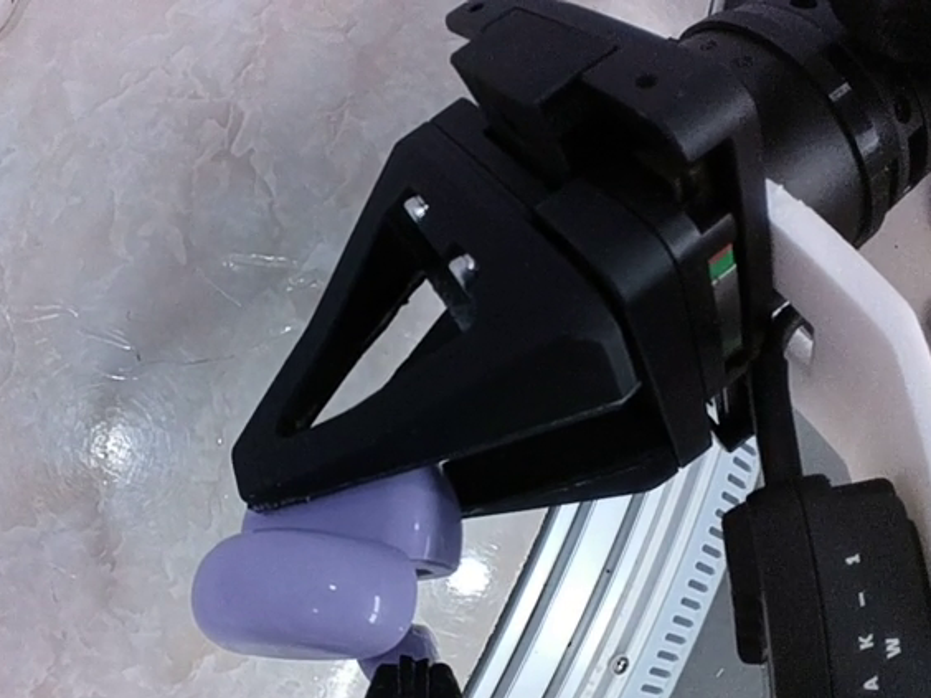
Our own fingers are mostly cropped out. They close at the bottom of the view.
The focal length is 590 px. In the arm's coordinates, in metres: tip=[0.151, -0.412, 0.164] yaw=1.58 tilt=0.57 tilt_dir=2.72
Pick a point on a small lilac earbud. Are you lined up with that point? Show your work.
Small lilac earbud: at (406, 649)
Spot straight below the gripper: (318, 536)
Error right in the picture ≈ -0.001 m
Error up in the picture ≈ 0.008 m (measured in the arm's xy plane; from this camera angle, the point appears below the landing spot)
Picture right, in the arm's axes = (cos(yaw), sin(yaw)) = (cos(1.58), sin(1.58)) = (-0.009, 1.000)
Picture up, in the arm's axes = (-sin(yaw), cos(yaw)) = (-1.000, -0.009)
Move = error right × picture right + error up × picture up = -0.001 × (-0.009, 1.000) + 0.008 × (-1.000, -0.009) = (-0.008, -0.001) m
Target = tip + move = (0.151, -0.412) + (-0.008, -0.001) = (0.143, -0.413) m
Distance to move = √((-0.008)² + (-0.001)²) = 0.008 m
Lined up (within 0.02 m)? 0.008 < 0.02, so yes
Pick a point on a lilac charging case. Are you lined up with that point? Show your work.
Lilac charging case: at (307, 598)
Spot straight below the gripper: (318, 536)
Error right in the picture ≈ -0.018 m
Error up in the picture ≈ 0.020 m (measured in the arm's xy plane; from this camera angle, the point appears below the landing spot)
Picture right, in the arm's axes = (cos(yaw), sin(yaw)) = (cos(1.58), sin(1.58)) = (-0.009, 1.000)
Picture up, in the arm's axes = (-sin(yaw), cos(yaw)) = (-1.000, -0.009)
Move = error right × picture right + error up × picture up = -0.018 × (-0.009, 1.000) + 0.020 × (-1.000, -0.009) = (-0.020, -0.018) m
Target = tip + move = (0.151, -0.412) + (-0.020, -0.018) = (0.131, -0.430) m
Distance to move = √((-0.020)² + (-0.018)²) = 0.027 m
Lined up (within 0.02 m)? 0.027 ≥ 0.02, so no
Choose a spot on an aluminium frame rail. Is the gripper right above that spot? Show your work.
Aluminium frame rail: at (626, 619)
Spot straight below the gripper: (318, 536)
Error right in the picture ≈ 0.159 m
Error up in the picture ≈ -0.060 m
Picture right, in the arm's axes = (cos(yaw), sin(yaw)) = (cos(1.58), sin(1.58)) = (-0.009, 1.000)
Picture up, in the arm's axes = (-sin(yaw), cos(yaw)) = (-1.000, -0.009)
Move = error right × picture right + error up × picture up = 0.159 × (-0.009, 1.000) + (-0.060) × (-1.000, -0.009) = (0.059, 0.160) m
Target = tip + move = (0.151, -0.412) + (0.059, 0.160) = (0.210, -0.252) m
Distance to move = √(0.059² + 0.160²) = 0.171 m
Lined up (within 0.02 m)? 0.171 ≥ 0.02, so no
